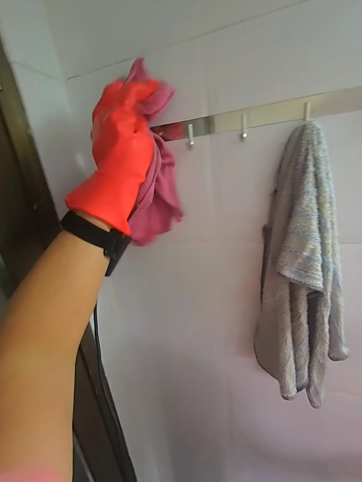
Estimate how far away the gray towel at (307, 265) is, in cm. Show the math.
Edges: (295, 129), (318, 407)
Actual span ≈ 39.4 cm
Span in pixels = √((318 - 295)² + (407 - 129)²) = 279 px
Focal length ≈ 220 px
Distance = focal length · actual span / span in pixels = 220 · 39.4 / 279 = 31.1 cm
